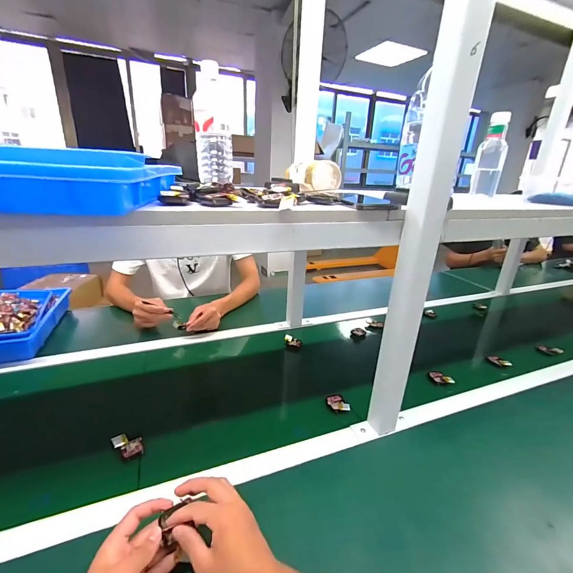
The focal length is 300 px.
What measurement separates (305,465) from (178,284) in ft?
2.56

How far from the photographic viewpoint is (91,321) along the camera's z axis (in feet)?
3.30

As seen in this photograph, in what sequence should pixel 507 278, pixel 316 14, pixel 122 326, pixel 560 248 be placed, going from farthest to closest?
pixel 560 248 → pixel 507 278 → pixel 122 326 → pixel 316 14

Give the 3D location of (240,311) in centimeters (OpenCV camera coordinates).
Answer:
(-15.8, 8.4, 104.3)

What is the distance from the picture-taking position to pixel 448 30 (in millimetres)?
364

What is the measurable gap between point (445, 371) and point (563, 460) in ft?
4.56

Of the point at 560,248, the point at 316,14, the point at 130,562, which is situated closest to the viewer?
the point at 130,562

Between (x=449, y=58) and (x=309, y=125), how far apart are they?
42.7cm

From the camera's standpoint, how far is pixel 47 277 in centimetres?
219.5

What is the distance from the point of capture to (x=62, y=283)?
6.933 feet

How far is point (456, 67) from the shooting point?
0.36 m

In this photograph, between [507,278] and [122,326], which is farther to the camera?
[507,278]

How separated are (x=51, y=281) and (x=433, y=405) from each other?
8.225ft

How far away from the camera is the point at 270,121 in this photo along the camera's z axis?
8.200ft

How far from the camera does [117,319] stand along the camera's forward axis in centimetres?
102.1

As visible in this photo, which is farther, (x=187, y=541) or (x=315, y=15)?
(x=315, y=15)

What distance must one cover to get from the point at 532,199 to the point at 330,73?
2.11 metres

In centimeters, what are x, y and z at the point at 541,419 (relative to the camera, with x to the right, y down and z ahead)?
(50.0, 26.0, 59.6)

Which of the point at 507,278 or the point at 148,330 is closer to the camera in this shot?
the point at 148,330

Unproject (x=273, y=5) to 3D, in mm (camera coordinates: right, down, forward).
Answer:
(-94, -2022, 2184)

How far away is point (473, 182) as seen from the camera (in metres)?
0.78

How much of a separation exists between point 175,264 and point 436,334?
1642mm

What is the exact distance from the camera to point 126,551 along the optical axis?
33.8cm
